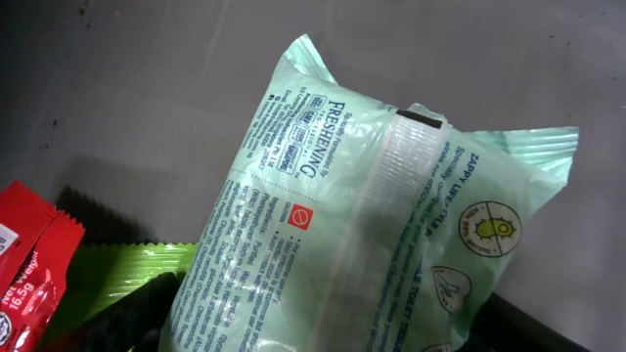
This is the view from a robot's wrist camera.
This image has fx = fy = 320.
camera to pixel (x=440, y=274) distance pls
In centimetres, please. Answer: 7.1cm, roughly.
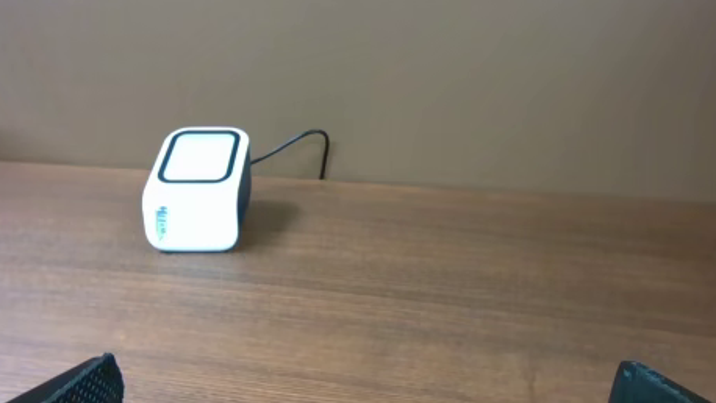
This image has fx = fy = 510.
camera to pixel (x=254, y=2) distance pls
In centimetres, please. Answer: 56.6cm, roughly.
